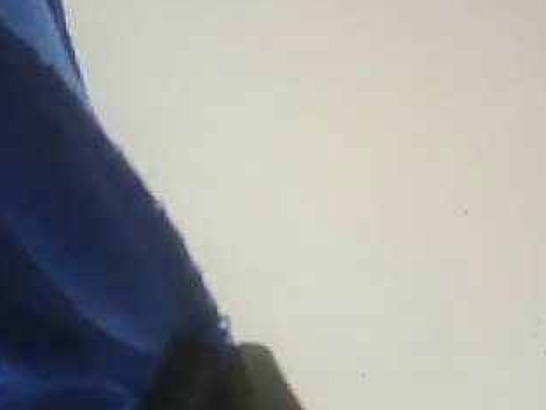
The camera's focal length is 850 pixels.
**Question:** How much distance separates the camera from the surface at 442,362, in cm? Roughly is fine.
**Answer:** 30 cm

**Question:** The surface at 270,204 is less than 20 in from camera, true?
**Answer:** yes

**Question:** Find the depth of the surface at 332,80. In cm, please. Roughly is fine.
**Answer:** 29 cm

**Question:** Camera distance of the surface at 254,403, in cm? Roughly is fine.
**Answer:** 10 cm

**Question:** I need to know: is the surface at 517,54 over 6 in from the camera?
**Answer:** yes

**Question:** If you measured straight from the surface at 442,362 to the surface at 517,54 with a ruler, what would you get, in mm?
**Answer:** 127 mm

